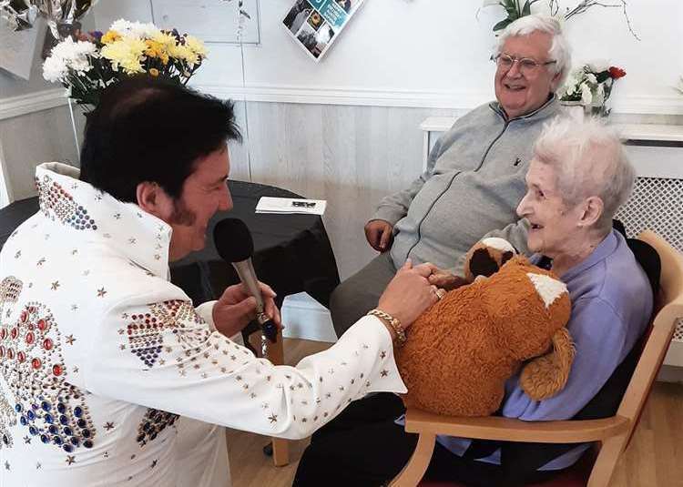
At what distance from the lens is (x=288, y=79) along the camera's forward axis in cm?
251

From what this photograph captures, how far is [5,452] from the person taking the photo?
39.1 inches

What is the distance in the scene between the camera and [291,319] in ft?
9.11

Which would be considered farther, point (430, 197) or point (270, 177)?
point (270, 177)

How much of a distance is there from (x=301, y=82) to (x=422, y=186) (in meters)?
0.75

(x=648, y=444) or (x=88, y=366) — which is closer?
(x=88, y=366)

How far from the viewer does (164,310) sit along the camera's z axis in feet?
2.88

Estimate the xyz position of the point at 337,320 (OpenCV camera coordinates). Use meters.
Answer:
(-0.01, 0.25, 1.96)

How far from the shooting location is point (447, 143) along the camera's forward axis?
208 cm

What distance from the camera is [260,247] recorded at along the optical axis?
1.68m

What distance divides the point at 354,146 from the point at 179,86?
159cm

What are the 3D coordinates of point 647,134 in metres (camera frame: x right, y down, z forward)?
(1.03, -0.37, 2.03)

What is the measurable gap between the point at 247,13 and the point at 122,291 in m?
1.90

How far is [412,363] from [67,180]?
65 centimetres

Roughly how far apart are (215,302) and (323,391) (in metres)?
0.48

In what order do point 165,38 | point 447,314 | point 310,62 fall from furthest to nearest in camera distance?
point 310,62
point 165,38
point 447,314

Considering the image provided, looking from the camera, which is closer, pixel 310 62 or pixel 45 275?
pixel 45 275

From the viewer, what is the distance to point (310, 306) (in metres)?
2.72

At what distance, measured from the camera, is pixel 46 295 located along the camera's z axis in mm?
895

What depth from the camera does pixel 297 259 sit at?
1789 millimetres

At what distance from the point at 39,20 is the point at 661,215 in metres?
2.40

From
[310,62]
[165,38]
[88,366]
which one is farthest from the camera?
[310,62]

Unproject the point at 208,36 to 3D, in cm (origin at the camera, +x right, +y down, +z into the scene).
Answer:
(-56, -87, 254)
